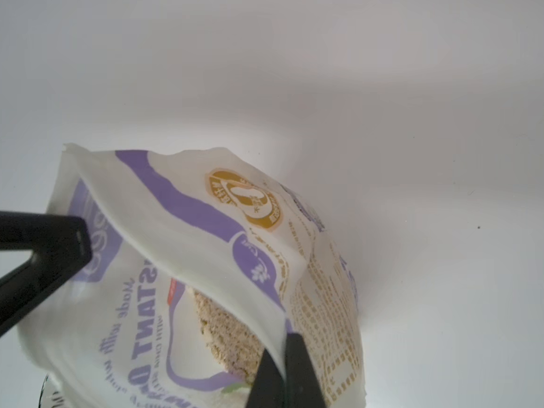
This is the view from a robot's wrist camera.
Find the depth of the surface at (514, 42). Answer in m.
0.303 m
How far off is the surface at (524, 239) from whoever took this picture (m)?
0.270 m
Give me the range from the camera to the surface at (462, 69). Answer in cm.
31.3 cm
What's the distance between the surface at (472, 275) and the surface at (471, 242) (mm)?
27 mm
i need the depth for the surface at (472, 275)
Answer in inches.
10.9 in
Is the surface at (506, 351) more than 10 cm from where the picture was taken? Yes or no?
yes
